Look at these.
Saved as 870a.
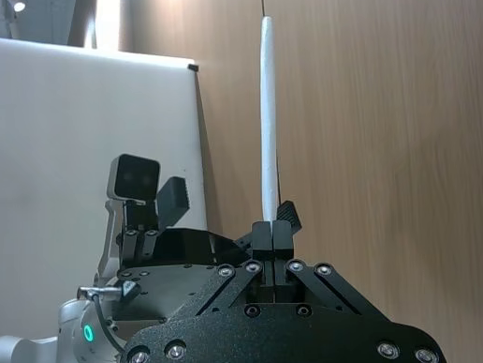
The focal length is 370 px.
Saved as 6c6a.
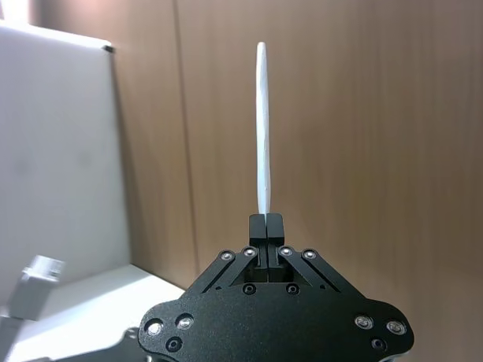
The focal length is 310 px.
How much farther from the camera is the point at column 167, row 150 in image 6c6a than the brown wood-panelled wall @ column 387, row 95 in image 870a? 0.27 m
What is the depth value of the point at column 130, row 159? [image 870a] 0.35 m
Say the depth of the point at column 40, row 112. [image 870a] 0.78 m
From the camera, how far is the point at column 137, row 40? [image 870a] 1.39 m
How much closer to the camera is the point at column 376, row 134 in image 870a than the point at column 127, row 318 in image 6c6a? 0.18 m
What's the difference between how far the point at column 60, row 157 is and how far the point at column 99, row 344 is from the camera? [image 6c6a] 0.21 m
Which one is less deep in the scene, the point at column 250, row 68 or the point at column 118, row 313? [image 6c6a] The point at column 250, row 68
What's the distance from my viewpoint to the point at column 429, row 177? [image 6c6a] 0.35 m
